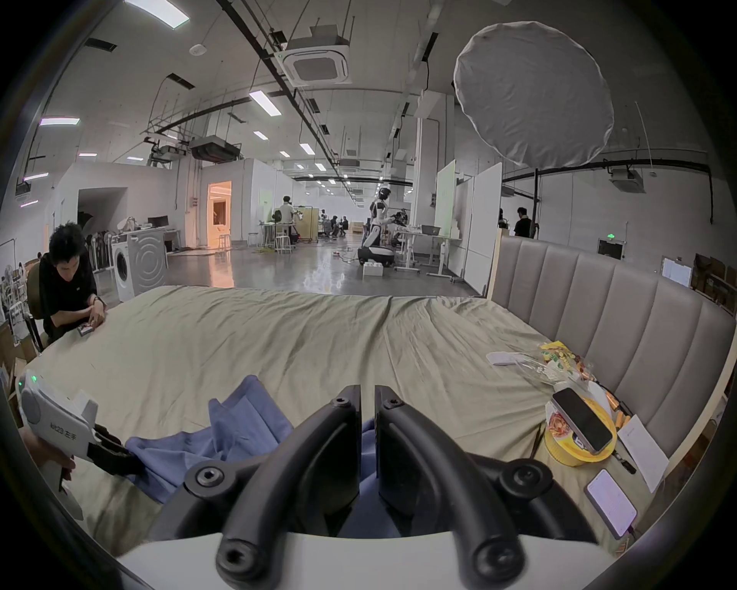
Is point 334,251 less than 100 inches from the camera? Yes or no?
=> no
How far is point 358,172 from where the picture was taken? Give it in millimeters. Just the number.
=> 6840
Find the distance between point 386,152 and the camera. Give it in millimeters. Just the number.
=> 6548
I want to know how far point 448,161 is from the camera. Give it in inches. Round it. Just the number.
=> 200
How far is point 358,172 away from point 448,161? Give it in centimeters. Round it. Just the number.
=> 317
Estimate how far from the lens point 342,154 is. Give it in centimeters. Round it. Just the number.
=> 668
